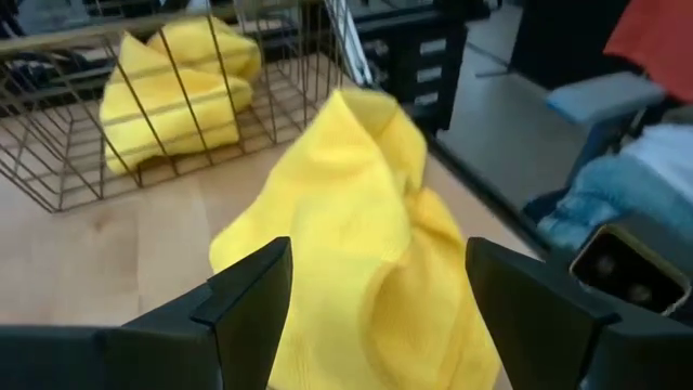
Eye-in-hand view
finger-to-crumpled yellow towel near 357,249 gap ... 4 cm
